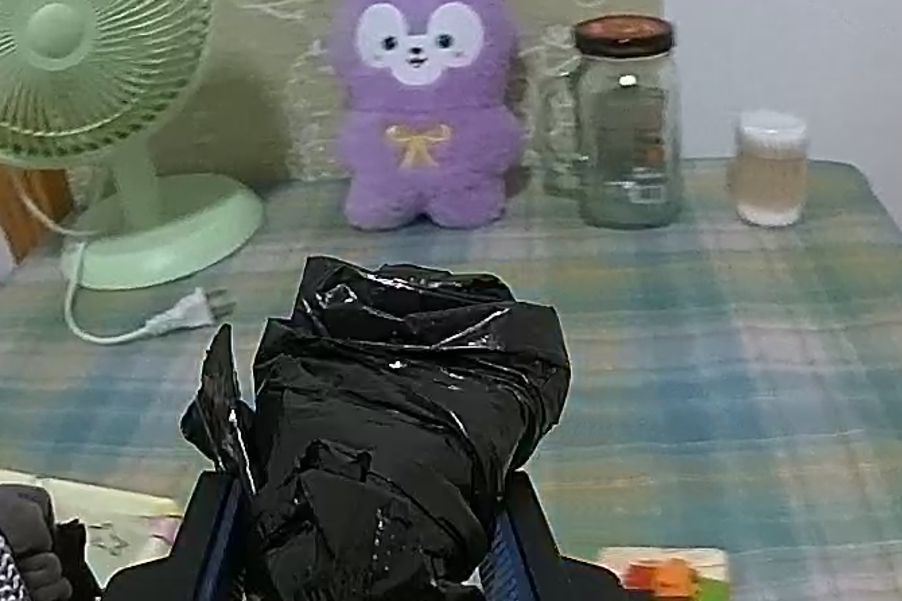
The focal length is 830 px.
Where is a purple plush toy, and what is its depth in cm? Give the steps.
Position in the image: (431, 135)
Endpoints: (345, 85), (507, 76)
Size in the image = √((507 - 345)² + (85 - 76)²) = 162 px
Actual size ≈ 11.8 cm
Distance from the camera = focal length · actual size / size in the image = 830 · 11.8 / 162 = 60.5 cm
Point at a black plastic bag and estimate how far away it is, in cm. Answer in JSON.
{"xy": [408, 391], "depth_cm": 10.9}
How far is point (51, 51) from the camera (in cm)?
47.3
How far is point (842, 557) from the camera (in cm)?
29.9
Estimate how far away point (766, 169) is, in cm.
52.6
